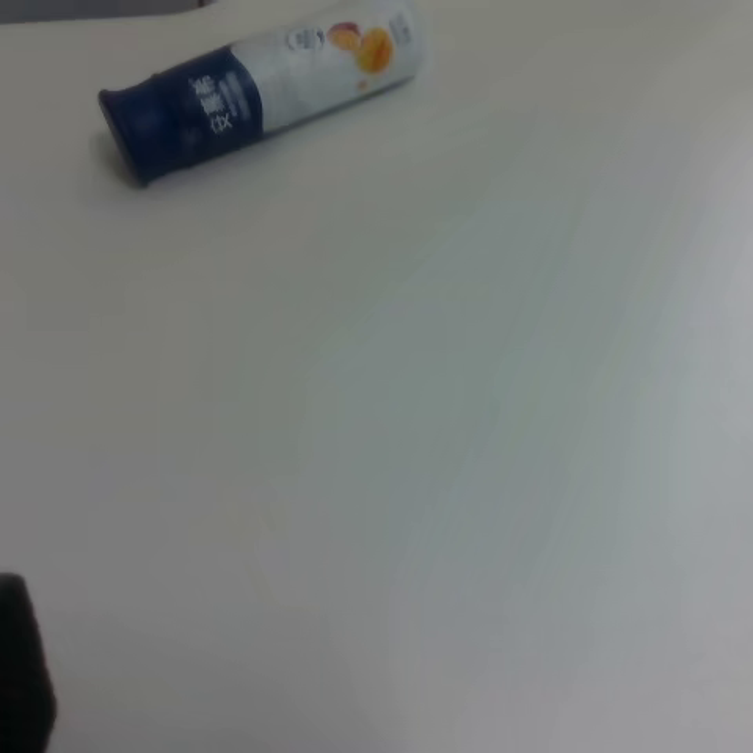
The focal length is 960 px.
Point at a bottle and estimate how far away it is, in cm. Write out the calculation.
Position in the image: (254, 87)
Opposite edges: (117, 140), (417, 25)
Apparent size = √((417 − 117)² + (140 − 25)²) = 321 px
True size ≈ 17.1 cm
Depth = focal length × true size / apparent size = 960 × 17.1 / 321 = 51.1 cm
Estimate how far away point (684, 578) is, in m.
0.40
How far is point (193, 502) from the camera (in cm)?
41.3
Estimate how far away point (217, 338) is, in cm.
46.1
